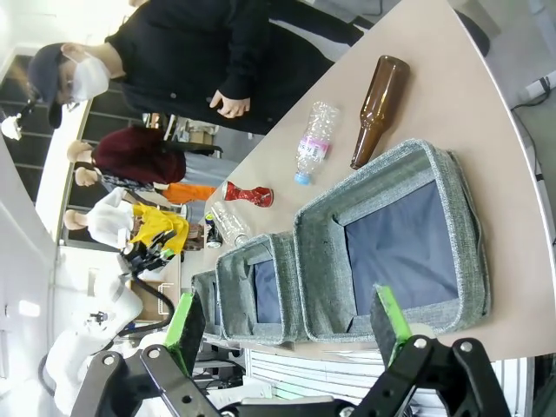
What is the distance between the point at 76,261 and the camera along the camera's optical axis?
16.614 feet

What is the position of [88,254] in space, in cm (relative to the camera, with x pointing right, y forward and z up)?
(-366.2, 525.0, -75.3)

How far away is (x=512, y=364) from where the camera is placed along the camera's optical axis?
0.356m

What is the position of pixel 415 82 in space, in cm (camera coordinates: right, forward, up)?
(22.1, 44.2, 21.6)

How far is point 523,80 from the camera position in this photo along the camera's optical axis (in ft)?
3.021

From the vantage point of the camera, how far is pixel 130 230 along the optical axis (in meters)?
2.486

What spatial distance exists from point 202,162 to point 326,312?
2.062m

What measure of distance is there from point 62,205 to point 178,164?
427.8 cm

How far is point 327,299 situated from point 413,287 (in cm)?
16.6

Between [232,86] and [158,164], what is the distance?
1537 mm

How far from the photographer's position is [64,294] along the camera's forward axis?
4.684m

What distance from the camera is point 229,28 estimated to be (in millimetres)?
723

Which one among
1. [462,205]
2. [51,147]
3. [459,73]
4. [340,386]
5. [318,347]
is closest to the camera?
[462,205]

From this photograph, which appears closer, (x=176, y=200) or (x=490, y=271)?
(x=490, y=271)

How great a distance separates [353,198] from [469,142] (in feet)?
0.674

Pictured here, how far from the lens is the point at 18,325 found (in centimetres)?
273.1

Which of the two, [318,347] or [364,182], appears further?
[318,347]

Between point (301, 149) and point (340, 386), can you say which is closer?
point (301, 149)

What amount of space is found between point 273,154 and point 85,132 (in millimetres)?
6378

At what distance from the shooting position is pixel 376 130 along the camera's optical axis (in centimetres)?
47.8

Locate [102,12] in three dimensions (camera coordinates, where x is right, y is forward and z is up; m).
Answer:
(-2.361, 3.095, 2.720)

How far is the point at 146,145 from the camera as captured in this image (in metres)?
2.059

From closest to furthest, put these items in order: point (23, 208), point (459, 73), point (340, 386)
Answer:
point (459, 73) → point (340, 386) → point (23, 208)
